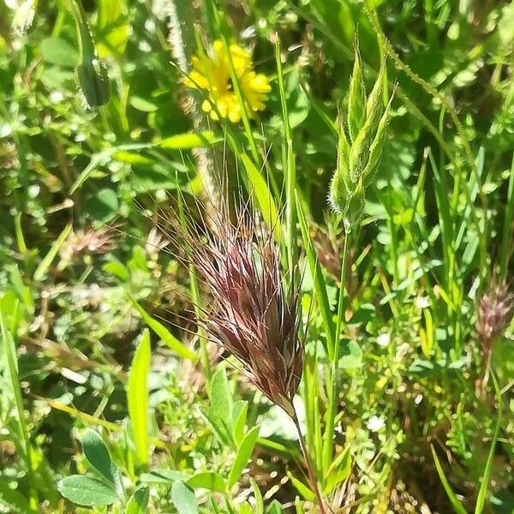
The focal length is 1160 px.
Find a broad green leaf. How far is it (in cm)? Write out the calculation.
Pixel: (140, 397)
Endpoints: (139, 463), (146, 329)
Apparent size = sqrt((146 - 139)^2 + (463 - 329)^2) = 134 px
True size: about 2.6 cm
Distance = focal length * true size / apparent size = 1160 * 2.6 / 134 = 22.5 cm
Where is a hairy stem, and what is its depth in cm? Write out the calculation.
Pixel: (335, 369)
Endpoints: (325, 467), (347, 232)
Apparent size = sqrt((347 - 325)^2 + (467 - 232)^2) = 236 px
True size: about 4.3 cm
Distance = focal length * true size / apparent size = 1160 * 4.3 / 236 = 21.1 cm
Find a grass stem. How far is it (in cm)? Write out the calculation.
Pixel: (309, 465)
Endpoints: (293, 407), (323, 513)
Apparent size = sqrt((323 - 293)^2 + (513 - 407)^2) = 110 px
True size: about 1.9 cm
Distance = focal length * true size / apparent size = 1160 * 1.9 / 110 = 20.0 cm
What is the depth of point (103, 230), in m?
0.277
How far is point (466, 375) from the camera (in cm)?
23.7
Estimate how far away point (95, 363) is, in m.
0.260
